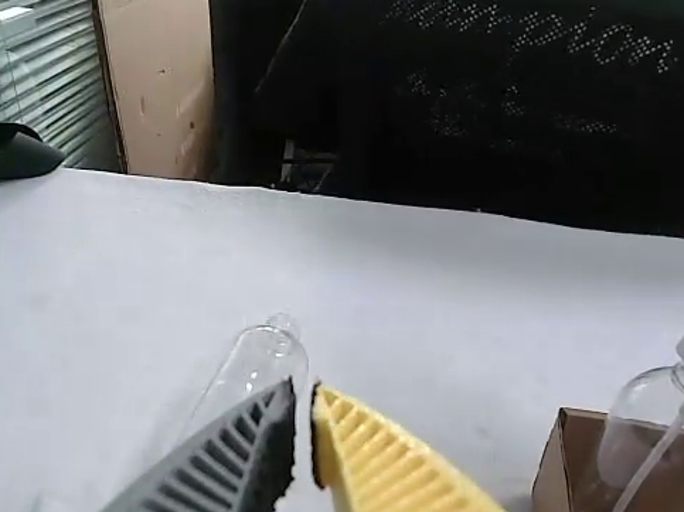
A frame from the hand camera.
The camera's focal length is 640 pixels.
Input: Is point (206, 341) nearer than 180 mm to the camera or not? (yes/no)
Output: No
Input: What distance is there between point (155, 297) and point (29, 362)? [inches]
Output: About 2.9 in
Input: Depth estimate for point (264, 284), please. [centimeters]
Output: About 38.7 cm
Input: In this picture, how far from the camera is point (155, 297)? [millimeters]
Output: About 370 mm
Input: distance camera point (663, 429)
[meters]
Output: About 0.200 m
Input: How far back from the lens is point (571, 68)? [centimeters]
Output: About 53.5 cm
